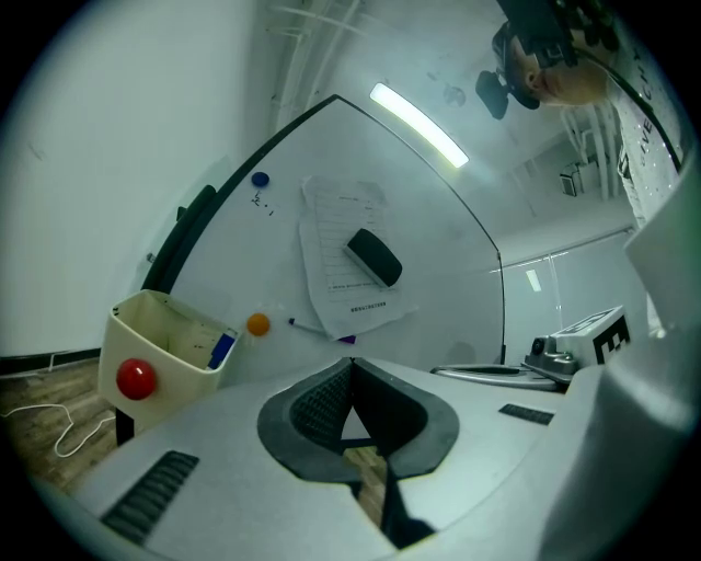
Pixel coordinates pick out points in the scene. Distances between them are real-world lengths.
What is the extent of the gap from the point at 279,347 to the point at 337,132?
0.50 meters

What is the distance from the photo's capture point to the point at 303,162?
280 mm

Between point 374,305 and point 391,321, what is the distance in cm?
5.2

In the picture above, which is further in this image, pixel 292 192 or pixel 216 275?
pixel 292 192

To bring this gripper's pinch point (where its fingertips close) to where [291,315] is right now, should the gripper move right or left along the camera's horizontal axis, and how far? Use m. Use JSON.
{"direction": "left", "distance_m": 0.090}

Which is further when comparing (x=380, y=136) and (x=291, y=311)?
(x=380, y=136)

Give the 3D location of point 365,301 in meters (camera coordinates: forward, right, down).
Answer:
(0.283, 0.026, 0.039)

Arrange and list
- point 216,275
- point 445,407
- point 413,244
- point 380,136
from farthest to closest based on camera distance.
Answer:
point 380,136
point 413,244
point 216,275
point 445,407

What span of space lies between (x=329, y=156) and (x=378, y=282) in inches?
11.57

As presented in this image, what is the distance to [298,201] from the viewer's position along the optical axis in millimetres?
261

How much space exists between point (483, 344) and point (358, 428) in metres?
0.56

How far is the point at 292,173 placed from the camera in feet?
0.87

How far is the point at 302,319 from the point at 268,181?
0.24 meters

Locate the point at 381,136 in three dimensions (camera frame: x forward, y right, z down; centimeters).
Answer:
(43.5, 10.3, -46.9)

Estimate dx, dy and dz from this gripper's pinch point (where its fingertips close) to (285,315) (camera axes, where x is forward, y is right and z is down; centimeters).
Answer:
(11.0, -9.9, -0.4)

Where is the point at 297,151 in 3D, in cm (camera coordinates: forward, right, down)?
(27.8, -10.7, -26.0)

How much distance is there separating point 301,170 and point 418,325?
1.310 feet

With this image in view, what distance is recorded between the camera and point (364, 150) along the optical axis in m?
0.37

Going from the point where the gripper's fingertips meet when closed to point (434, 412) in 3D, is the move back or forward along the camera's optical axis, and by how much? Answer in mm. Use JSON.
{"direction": "back", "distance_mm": 62}

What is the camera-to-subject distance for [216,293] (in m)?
0.18

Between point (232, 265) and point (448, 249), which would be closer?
point (232, 265)

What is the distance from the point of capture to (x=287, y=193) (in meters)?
0.25

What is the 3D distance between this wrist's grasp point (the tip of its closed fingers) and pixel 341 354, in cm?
15.2

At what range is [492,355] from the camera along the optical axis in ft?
1.78

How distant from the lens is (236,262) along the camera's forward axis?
7.93 inches

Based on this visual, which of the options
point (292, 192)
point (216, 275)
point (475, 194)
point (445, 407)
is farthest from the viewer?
point (475, 194)

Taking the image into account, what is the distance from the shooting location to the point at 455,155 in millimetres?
1234
